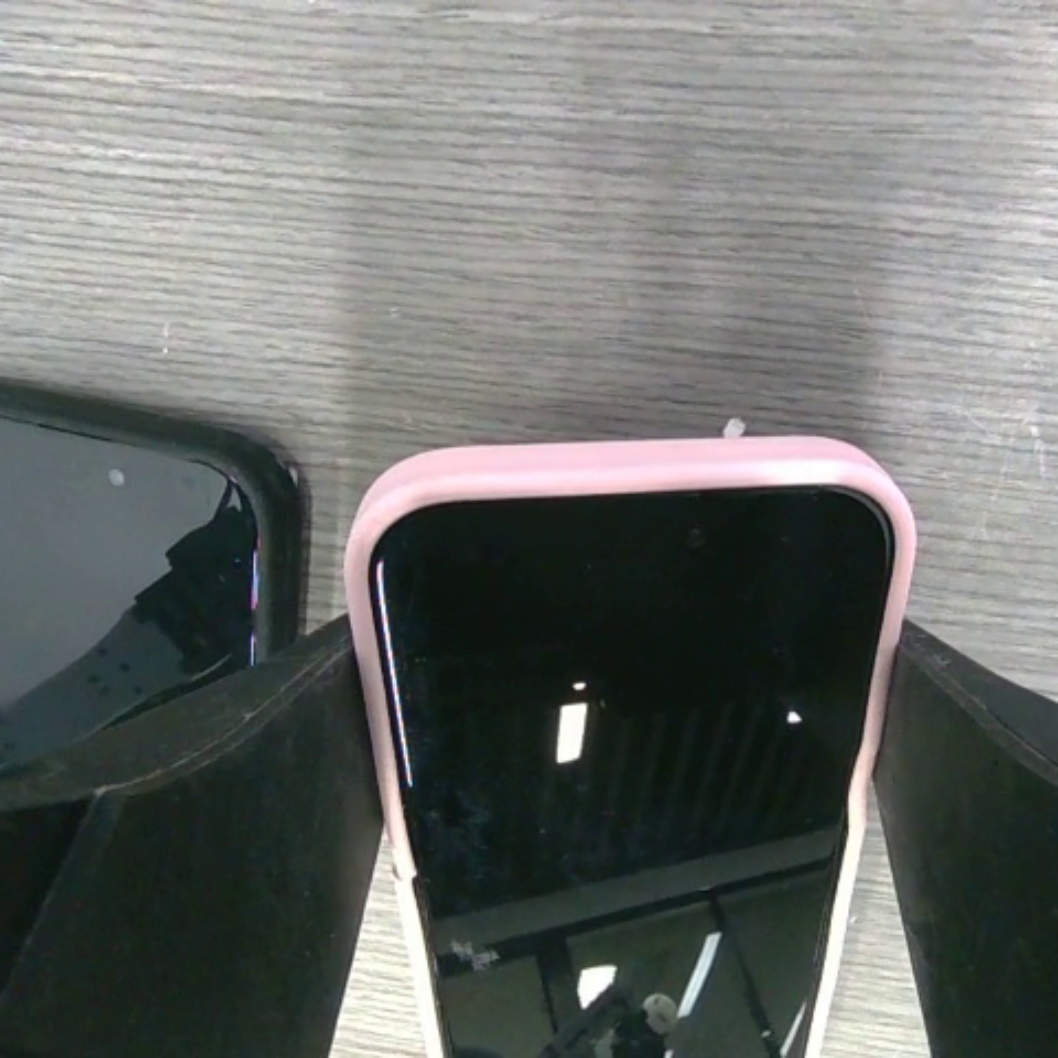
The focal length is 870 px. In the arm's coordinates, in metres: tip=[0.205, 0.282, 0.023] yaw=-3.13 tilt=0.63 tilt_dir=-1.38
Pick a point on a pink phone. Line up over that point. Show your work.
Pink phone: at (629, 660)
Going straight down, the gripper lands at: (633, 632)
Error right in the picture ≈ 0.004 m
Error up in the picture ≈ 0.009 m, after correcting for the viewing angle (in raw pixels, the point is below the landing spot)
Picture right, in the arm's axes = (cos(yaw), sin(yaw)) = (cos(-3.13), sin(-3.13)) = (-1.000, -0.012)
Picture up, in the arm's axes = (-sin(yaw), cos(yaw)) = (0.012, -1.000)
Move = error right × picture right + error up × picture up = 0.004 × (-1.000, -0.012) + 0.009 × (0.012, -1.000) = (-0.004, -0.009) m
Goal = tip + move = (0.205, 0.282) + (-0.004, -0.009) = (0.201, 0.273) m
Length of the move = √((-0.004)² + (-0.009)²) = 0.010 m
Already lined up (within 0.02 m)? 0.010 < 0.02, so yes
